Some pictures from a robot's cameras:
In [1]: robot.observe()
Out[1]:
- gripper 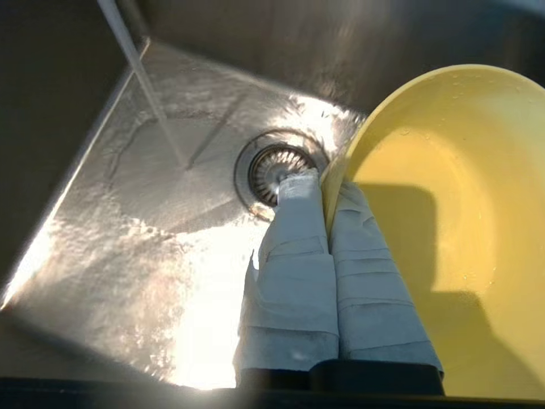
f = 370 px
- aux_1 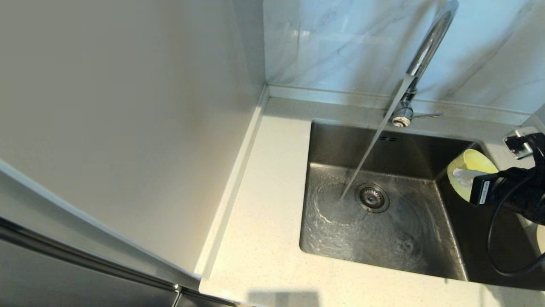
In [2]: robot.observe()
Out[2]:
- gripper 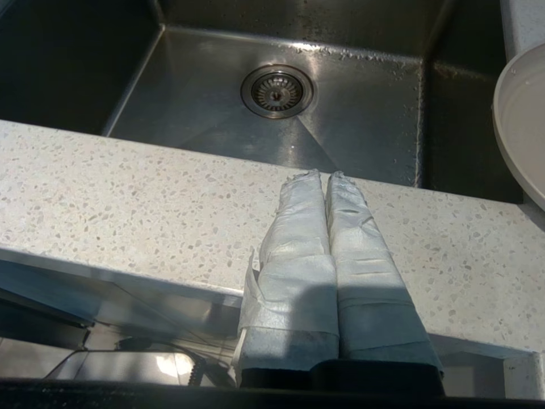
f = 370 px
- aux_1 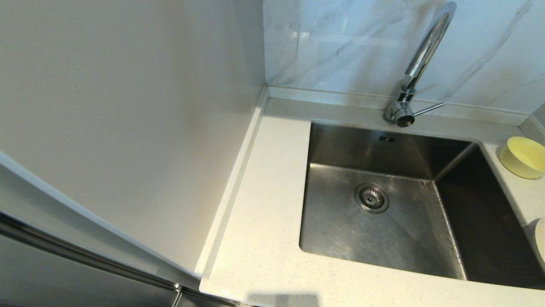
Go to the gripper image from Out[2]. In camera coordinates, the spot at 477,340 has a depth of 20 cm.
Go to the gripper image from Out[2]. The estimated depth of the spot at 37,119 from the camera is 44 cm.
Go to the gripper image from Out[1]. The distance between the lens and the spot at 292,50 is 42 cm.
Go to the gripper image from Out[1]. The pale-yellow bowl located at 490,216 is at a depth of 20 cm.
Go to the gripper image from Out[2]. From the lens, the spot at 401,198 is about 25 cm away.
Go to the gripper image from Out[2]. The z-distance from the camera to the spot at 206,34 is 67 cm.
